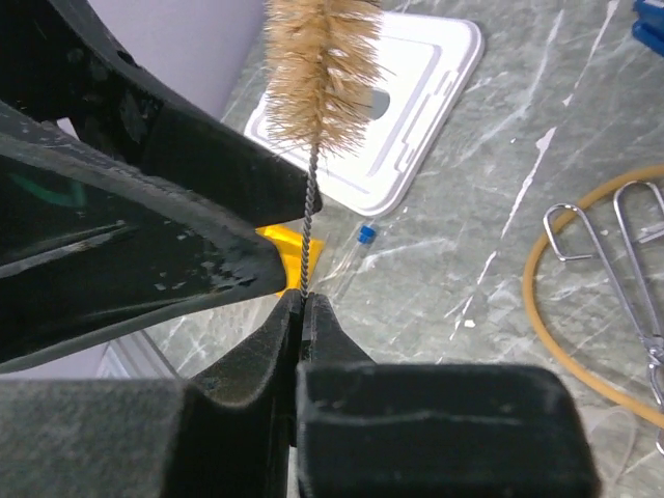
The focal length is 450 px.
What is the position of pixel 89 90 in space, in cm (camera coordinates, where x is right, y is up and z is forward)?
(-7.7, 5.0, 14.1)

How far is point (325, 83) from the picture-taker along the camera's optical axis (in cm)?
11.4

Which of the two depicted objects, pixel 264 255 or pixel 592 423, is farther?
pixel 592 423

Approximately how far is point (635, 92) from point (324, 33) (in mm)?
331

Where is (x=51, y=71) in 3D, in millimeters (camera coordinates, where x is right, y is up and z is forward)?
(-89, 56, 139)

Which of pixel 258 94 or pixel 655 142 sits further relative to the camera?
pixel 258 94

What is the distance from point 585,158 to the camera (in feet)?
1.147

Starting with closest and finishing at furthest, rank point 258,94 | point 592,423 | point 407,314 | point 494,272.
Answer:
point 592,423 → point 494,272 → point 407,314 → point 258,94

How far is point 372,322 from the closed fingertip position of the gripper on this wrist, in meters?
0.295

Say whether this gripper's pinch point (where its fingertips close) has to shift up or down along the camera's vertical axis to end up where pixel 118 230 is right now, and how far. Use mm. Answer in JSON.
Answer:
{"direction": "up", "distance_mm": 22}

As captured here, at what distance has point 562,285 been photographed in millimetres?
338

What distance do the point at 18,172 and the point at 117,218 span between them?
0.024 metres

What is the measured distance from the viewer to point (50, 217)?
10.4 cm

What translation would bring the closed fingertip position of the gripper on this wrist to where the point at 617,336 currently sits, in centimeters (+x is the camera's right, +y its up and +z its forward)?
(20.3, -4.2, 15.9)

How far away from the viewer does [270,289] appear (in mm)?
109

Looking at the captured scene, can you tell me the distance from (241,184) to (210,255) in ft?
0.161

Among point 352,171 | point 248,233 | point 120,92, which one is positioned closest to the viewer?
point 248,233

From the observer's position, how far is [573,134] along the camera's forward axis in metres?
0.360

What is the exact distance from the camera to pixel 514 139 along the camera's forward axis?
390 millimetres

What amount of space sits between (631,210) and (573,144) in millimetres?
70

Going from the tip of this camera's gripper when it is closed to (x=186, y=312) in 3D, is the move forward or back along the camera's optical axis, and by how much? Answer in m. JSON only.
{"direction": "back", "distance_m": 0.036}

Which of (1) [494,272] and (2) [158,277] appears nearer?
(2) [158,277]

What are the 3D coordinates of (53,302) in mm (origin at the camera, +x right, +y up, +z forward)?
(-72, -14, 114)

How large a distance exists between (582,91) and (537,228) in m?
0.118

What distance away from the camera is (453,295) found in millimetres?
391

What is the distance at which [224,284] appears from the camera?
0.356ft

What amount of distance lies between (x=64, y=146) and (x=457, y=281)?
34.3 centimetres
